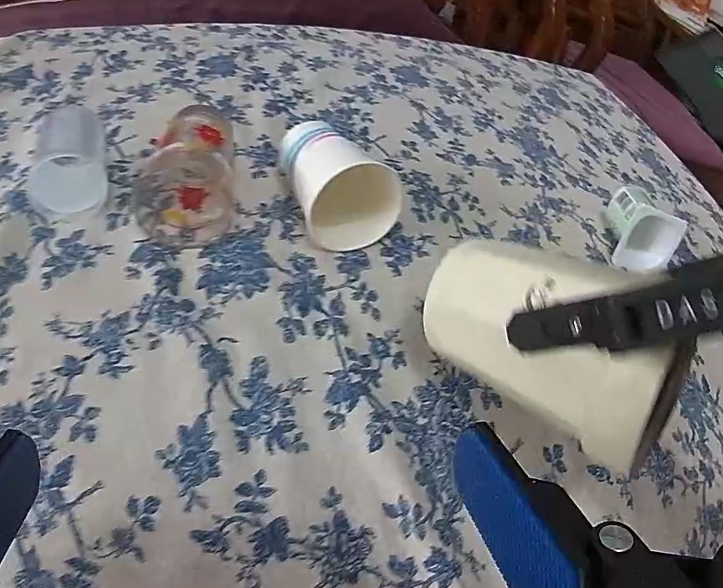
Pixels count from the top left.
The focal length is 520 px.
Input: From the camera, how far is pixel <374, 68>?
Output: 59.7 centimetres
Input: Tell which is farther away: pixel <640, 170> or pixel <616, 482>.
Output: pixel <640, 170>
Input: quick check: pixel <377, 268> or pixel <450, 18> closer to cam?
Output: pixel <377, 268>
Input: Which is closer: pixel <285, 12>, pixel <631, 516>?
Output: pixel <631, 516>
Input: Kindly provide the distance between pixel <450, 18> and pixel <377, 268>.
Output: 106.2 centimetres
